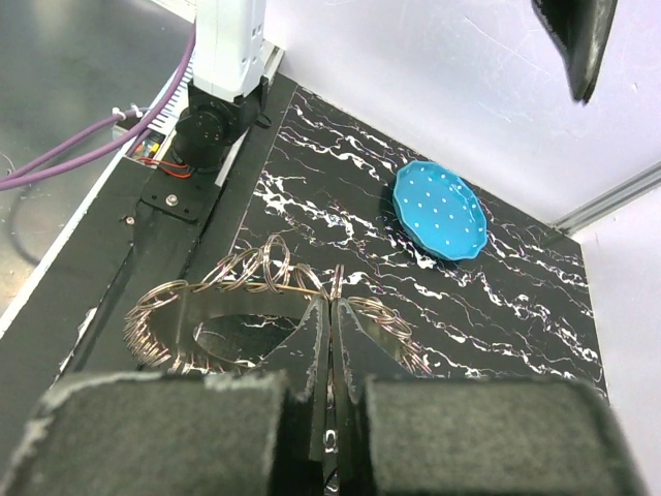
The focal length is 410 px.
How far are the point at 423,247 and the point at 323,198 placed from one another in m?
0.18

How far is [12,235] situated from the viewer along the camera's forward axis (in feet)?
1.34

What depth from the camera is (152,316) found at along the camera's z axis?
162mm

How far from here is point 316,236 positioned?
0.58 m

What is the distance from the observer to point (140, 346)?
0.16 meters

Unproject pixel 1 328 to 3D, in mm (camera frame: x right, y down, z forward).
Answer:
(-307, 70, 369)

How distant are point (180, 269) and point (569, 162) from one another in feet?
2.47

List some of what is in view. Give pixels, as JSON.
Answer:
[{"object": "keyring", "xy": [338, 277]}, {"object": "wire basket", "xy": [259, 280]}]

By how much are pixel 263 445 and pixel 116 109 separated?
58.7 cm

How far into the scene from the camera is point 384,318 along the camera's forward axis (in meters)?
0.16

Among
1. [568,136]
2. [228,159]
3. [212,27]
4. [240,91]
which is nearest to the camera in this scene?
[212,27]

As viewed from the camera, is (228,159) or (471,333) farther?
(471,333)

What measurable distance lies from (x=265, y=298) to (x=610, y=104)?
777 millimetres

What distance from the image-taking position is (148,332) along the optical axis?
0.535 ft

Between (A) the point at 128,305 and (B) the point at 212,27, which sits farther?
(A) the point at 128,305

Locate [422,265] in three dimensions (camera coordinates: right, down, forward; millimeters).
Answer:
(142, 20, 649)

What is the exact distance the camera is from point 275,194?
1.900 ft

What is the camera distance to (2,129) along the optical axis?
1.472 ft
